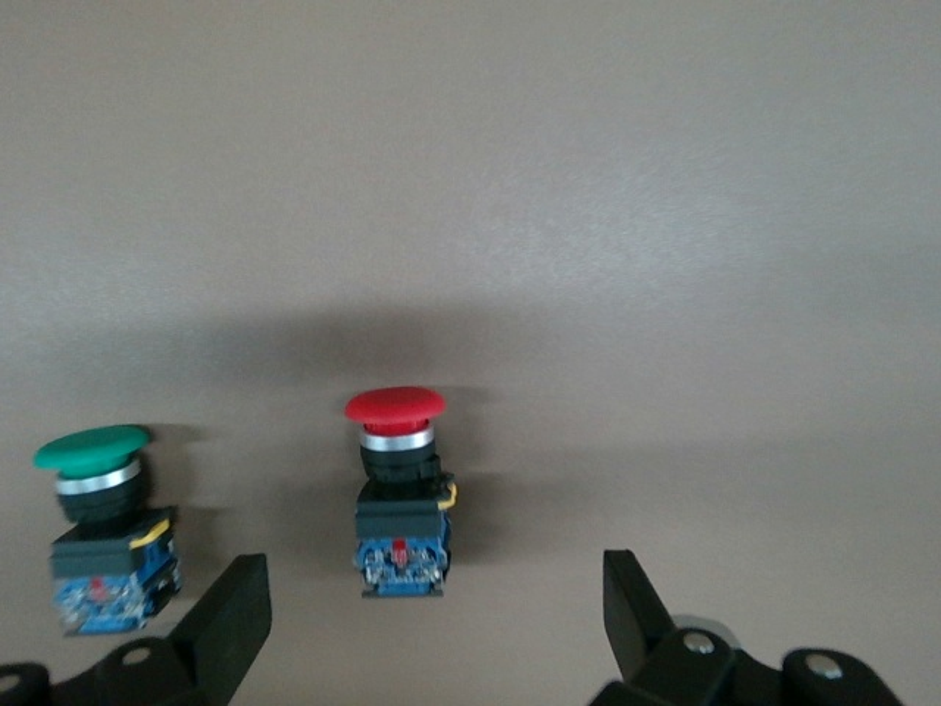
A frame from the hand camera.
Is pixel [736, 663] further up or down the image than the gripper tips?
Down
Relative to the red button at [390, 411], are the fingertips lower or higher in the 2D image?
Lower
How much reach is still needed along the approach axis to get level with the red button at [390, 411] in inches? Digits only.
2.2
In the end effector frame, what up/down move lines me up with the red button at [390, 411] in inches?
up: 1.3
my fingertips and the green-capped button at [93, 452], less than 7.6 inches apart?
Yes
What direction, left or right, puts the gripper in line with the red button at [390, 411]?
left
